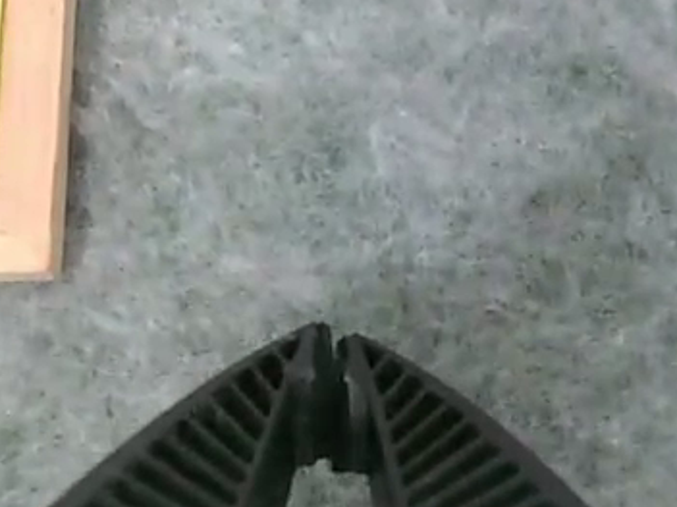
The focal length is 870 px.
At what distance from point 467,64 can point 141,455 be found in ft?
0.34

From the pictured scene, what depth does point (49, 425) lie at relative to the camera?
0.15 meters

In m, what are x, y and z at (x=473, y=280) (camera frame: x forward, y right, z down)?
(0.160, 0.025, 0.005)

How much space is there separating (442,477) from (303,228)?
0.07 metres

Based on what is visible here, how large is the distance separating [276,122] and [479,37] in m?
0.04

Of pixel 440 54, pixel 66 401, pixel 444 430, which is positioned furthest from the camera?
pixel 440 54

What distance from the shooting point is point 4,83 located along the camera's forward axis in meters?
0.15

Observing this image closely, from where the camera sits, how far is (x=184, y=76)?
16.1 cm

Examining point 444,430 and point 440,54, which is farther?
point 440,54

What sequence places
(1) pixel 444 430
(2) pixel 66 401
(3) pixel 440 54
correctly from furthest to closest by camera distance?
(3) pixel 440 54 > (2) pixel 66 401 > (1) pixel 444 430

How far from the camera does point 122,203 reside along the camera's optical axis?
15.5cm

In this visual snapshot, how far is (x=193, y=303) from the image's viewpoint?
153 mm

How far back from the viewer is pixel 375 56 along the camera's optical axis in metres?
0.17

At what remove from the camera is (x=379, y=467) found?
0.11 meters

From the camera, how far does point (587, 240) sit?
0.538ft

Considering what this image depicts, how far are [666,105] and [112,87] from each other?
108 millimetres

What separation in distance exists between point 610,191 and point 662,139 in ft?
0.05

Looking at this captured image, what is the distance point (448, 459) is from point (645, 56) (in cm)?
10.7

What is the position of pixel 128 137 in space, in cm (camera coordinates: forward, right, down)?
(15.7, -3.7, -2.1)

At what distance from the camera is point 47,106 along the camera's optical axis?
14.7 cm

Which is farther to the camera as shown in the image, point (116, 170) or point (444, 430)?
point (116, 170)

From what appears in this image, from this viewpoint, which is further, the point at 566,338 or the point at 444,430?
the point at 566,338

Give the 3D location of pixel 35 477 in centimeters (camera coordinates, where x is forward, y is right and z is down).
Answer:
(14.5, -4.8, 3.6)
